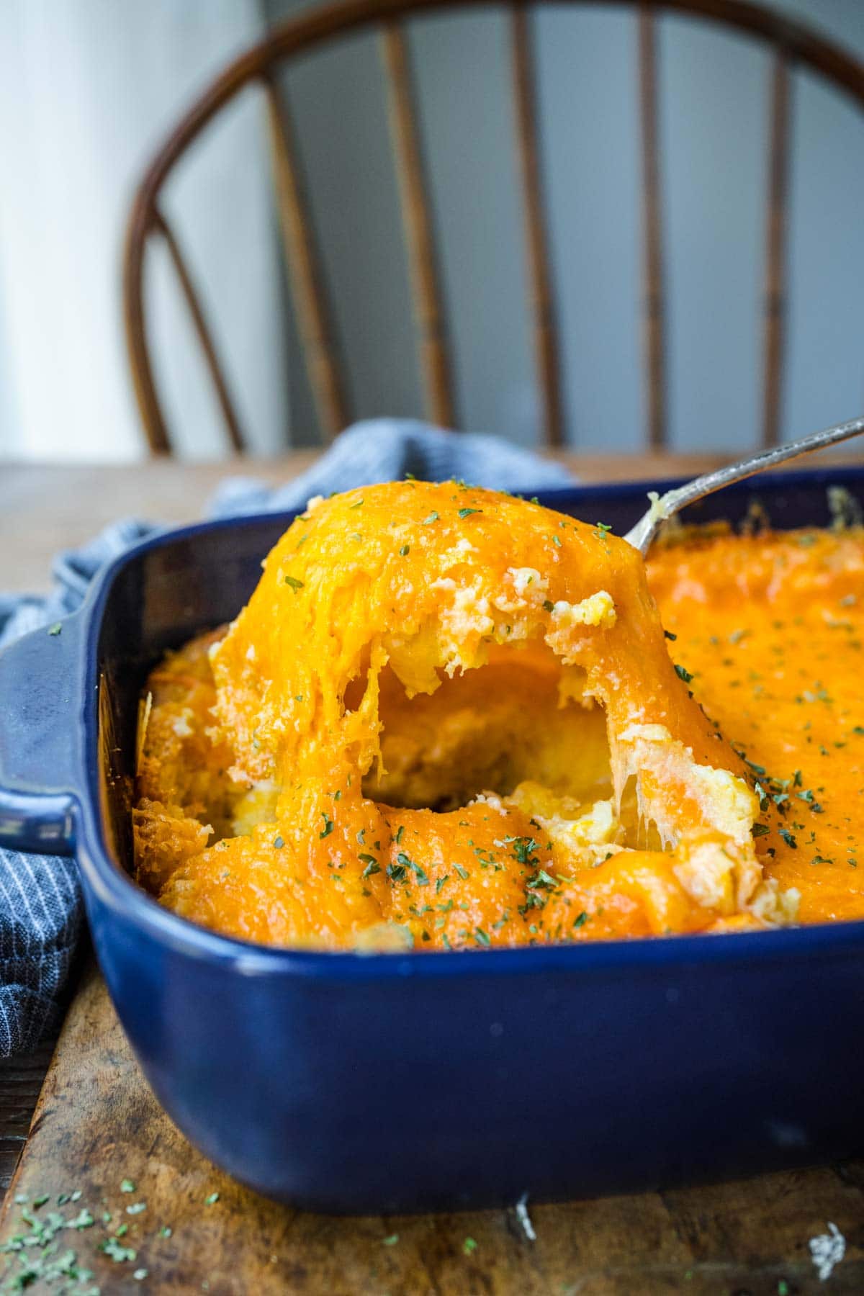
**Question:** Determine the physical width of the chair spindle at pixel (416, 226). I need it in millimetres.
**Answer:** 13

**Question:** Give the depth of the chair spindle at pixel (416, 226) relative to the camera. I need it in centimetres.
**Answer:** 89.7

